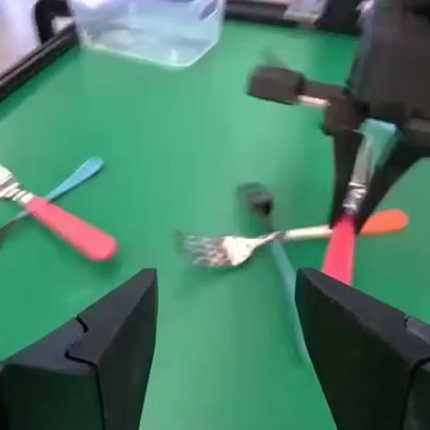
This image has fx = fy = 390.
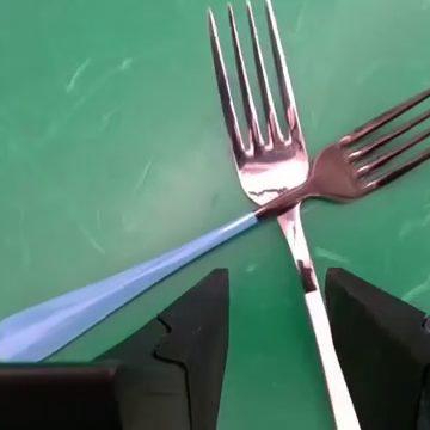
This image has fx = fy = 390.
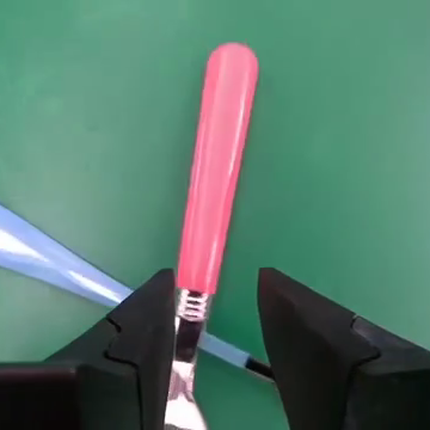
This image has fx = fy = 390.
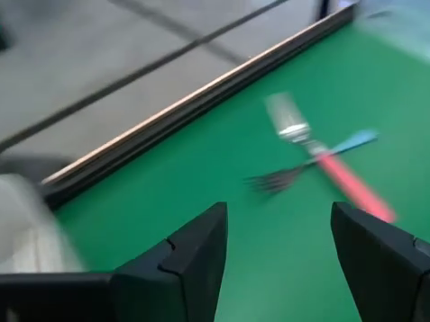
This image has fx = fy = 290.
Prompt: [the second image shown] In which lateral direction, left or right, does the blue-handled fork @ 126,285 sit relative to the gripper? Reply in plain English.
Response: To center on the blue-handled fork @ 126,285, the arm must translate left.

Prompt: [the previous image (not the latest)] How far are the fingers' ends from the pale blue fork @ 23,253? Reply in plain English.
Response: Measured at the fingertips, my distance to the pale blue fork @ 23,253 is 0.071 metres.

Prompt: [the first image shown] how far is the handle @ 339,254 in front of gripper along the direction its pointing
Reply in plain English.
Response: The gripper's remaining advance to be level with the handle @ 339,254 is 0.133 metres.

